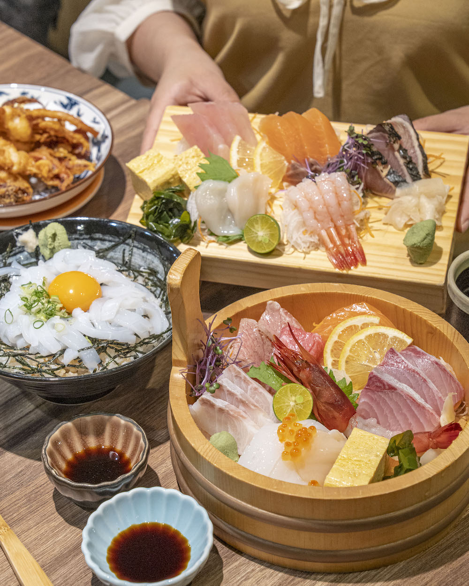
Query: Could you estimate how much farther the salmon sashimi slice near x=323, y=135 is from the camera than the lemon slice near x=369, y=351? Use a full sentence.
Result: From the camera, the salmon sashimi slice near x=323, y=135 is more distant than the lemon slice near x=369, y=351 by 22.2cm.
Query: Please compare the point at x=70, y=145 and the raw shrimp near x=315, y=383 and say which is nearer to the camera. Use a full sentence.
Result: Between the point at x=70, y=145 and the raw shrimp near x=315, y=383, the lens is nearest to the raw shrimp near x=315, y=383.
Query: Is it more than 50cm from the camera to the point at x=173, y=81?
Result: Yes.
Query: Depth to the small ceramic soy sauce dish near x=95, y=456, please. Use a full sentence.
Result: From the lens, the small ceramic soy sauce dish near x=95, y=456 is about 65.5cm away.
Query: Going by depth from the camera, is the point at x=360, y=9 the nearer one relative to the point at x=246, y=423?
Result: No.
Query: what is distance between the lemon slice near x=369, y=351 and the point at x=70, y=145
Use a full sentence.
Result: The actual distance between the lemon slice near x=369, y=351 and the point at x=70, y=145 is close to 44.2cm.
